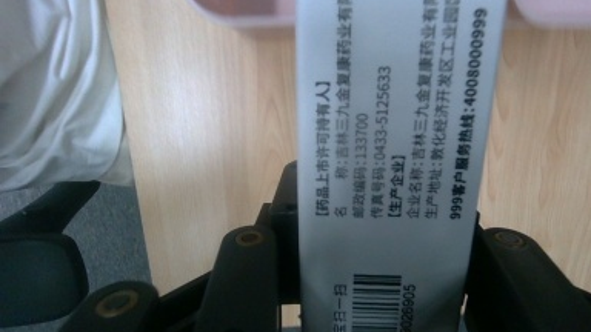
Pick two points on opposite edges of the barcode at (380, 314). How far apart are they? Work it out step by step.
True span ~ 1.0 cm
Edge pixels: (353, 314), (399, 315)
Apparent span = sqrt((399 - 353)**2 + (315 - 314)**2) = 46 px
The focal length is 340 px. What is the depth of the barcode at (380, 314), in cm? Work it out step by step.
Depth = focal length * true span / apparent span = 340 * 1.0 / 46 = 7.4 cm
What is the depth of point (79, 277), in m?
0.320
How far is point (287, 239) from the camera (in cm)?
7.9
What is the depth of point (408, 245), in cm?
6.9
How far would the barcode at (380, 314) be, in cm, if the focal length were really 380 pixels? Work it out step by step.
Depth = focal length * true span / apparent span = 380 * 1.0 / 46 = 8.3 cm
